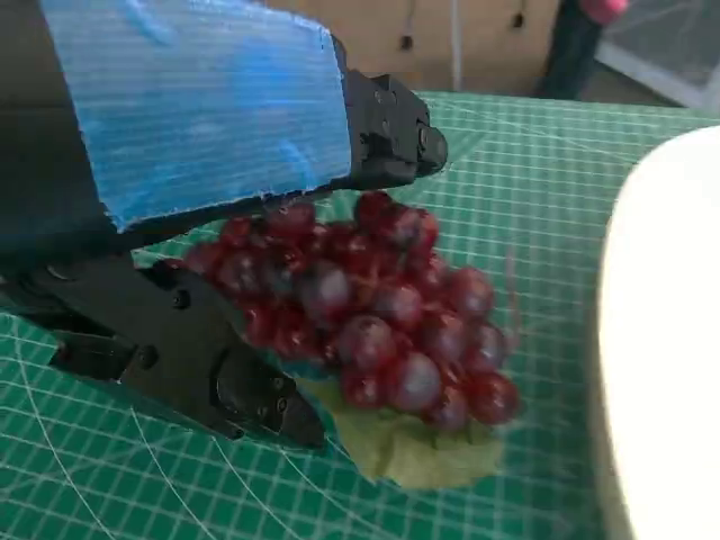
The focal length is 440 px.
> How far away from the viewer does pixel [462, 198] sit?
0.245 m
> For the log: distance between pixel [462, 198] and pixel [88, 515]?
0.220 m
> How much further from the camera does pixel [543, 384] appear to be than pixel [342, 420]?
0.026 m
